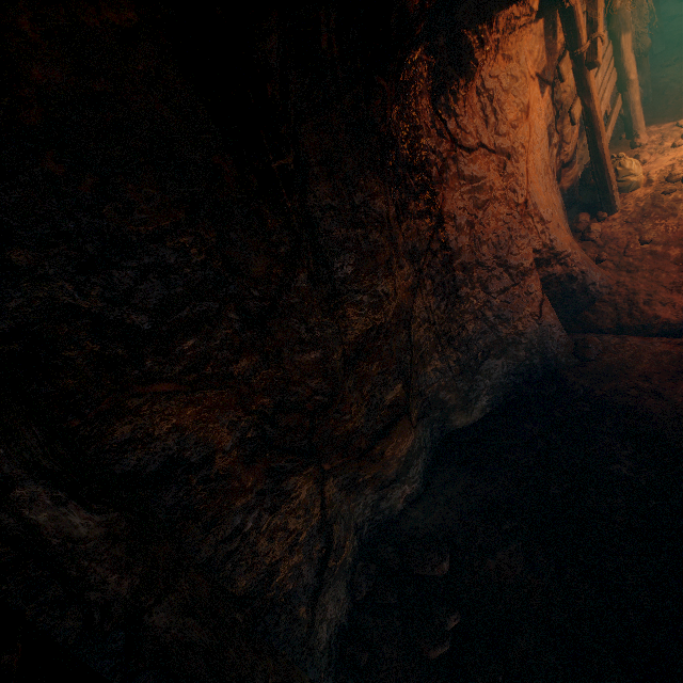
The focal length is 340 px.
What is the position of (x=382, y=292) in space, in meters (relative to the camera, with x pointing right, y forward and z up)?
(0.36, 2.95, 0.42)

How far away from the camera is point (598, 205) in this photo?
6.98 metres

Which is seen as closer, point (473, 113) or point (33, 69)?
point (33, 69)

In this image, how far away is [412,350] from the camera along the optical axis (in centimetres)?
370

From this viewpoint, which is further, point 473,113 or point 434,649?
point 473,113

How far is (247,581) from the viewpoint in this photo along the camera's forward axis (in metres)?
2.63

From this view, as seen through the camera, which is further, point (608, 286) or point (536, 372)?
point (608, 286)

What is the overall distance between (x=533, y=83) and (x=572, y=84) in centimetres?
175

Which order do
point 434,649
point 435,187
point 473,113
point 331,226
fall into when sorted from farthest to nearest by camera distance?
point 473,113
point 435,187
point 434,649
point 331,226

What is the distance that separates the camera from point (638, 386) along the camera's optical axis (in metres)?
4.23

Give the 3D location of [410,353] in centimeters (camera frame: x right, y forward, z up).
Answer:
(73, 360, -13)

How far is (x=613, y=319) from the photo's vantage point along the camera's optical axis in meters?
5.39

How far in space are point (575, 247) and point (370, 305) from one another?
4716mm

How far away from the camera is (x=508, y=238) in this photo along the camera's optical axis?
4.62m

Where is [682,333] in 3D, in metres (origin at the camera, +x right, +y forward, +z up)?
(4.79, 4.79, 0.11)

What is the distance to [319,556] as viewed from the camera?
3.12 metres

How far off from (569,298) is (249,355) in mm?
5625

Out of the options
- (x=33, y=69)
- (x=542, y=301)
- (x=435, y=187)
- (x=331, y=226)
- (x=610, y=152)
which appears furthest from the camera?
(x=610, y=152)

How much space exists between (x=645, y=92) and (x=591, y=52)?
447 centimetres

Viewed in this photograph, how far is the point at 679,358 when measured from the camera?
4.33 m

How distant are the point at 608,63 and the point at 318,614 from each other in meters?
10.0

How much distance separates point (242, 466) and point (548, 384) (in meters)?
4.22

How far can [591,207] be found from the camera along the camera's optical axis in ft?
23.1
